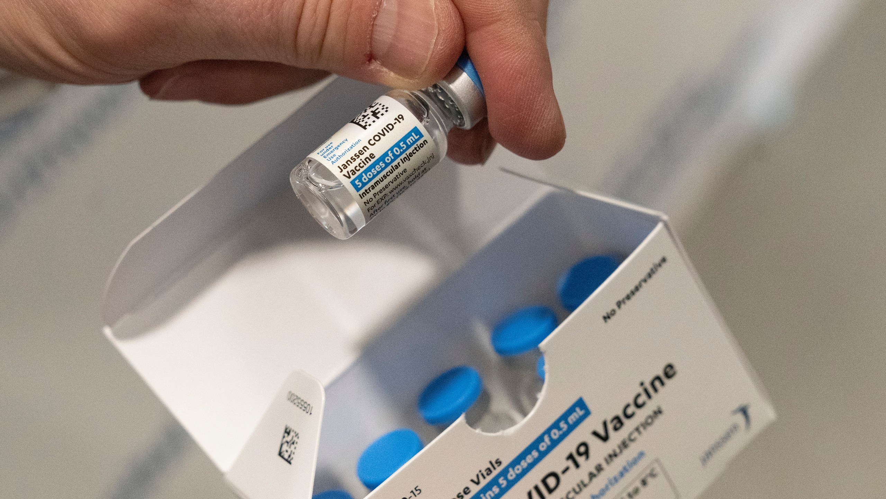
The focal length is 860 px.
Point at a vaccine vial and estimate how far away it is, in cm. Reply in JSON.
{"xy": [386, 150], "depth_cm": 14.1}
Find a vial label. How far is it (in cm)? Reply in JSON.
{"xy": [379, 155], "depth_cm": 14.0}
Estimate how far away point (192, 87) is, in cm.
19.4
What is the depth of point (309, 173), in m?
0.15
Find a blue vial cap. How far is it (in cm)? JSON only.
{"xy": [523, 330], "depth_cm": 17.3}
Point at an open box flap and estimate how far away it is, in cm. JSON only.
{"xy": [306, 280], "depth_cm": 17.7}
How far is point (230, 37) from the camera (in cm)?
15.7
